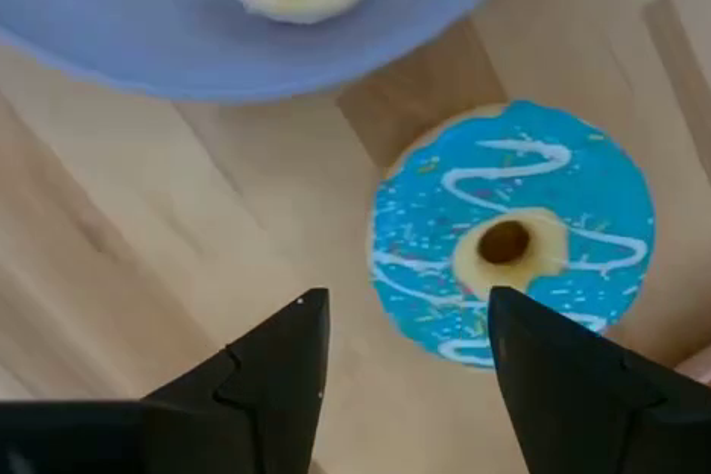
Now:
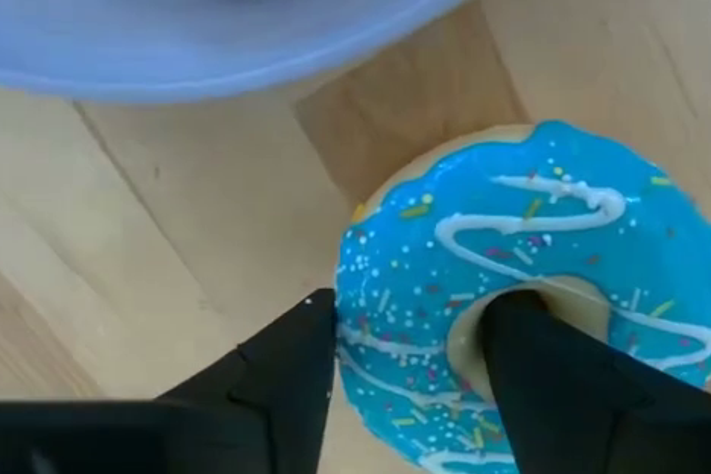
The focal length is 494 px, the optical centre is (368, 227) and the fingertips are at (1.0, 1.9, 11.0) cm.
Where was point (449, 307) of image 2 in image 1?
[453, 233]
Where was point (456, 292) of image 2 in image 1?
[457, 222]
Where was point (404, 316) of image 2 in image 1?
[422, 241]
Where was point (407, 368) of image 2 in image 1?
[425, 278]
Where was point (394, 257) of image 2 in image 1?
[414, 200]
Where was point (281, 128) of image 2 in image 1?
[329, 118]
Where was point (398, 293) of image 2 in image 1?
[418, 225]
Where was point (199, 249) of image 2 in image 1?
[270, 211]
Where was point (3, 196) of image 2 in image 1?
[125, 178]
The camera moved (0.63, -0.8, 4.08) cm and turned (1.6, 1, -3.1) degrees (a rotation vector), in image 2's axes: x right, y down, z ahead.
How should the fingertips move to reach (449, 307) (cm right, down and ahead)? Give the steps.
Same point in image 1: (453, 233)
Lens distortion: small
Corrected for the turn = (453, 233) rotated by (-1.6, -1, 3.1) degrees = (443, 251)
Disparity in y = 251 - 307 = -56 px
Pixels from centre = 251 - 227 = 24 px
Depth = (focal length * move down - pixels from centre * move ahead) / disparity = (494 * (-0.8) - 24 * 4.08) / (-56) = (-395.2 - 97.92) / (-56) = -493.12 / (-56) = 8.8 cm
Right of the camera = (x - centre x) * depth / focal length = (449 - 368) * 8.8 / 494 = 1.4 cm
Down from the camera = (y - centre y) * depth / focal length = (307 - 227) * 8.8 / 494 = 1.4 cm
Offset = (right, down, depth) - fingertips = (1.4, 1.4, 8.8) - (1.0, 1.9, 11.0) = (0.4, -0.5, -2.2) cm
Between the fingers? maybe
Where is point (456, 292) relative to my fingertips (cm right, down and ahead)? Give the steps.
Same point in image 1: (457, 222)
Lens distortion: small
Corrected for the turn = (457, 222) rotated by (-1.6, -1, 3.1) degrees = (448, 240)
Disparity in y = 240 - 292 = -52 px
Pixels from centre = 240 - 227 = 13 px
Depth = (focal length * move down - pixels from centre * move ahead) / disparity = (494 * (-0.8) - 13 * 4.08) / (-52) = (-395.2 - 53.04) / (-52) = -448.24 / (-52) = 8.6 cm
Right of the camera = (x - centre x) * depth / focal length = (456 - 368) * 8.6 / 494 = 1.5 cm
Down from the camera = (y - centre y) * depth / focal length = (292 - 227) * 8.6 / 494 = 1.1 cm
Offset = (right, down, depth) - fingertips = (1.5, 1.1, 8.6) - (1.0, 1.9, 11.0) = (0.5, -0.8, -2.4) cm
Between the fingers? maybe
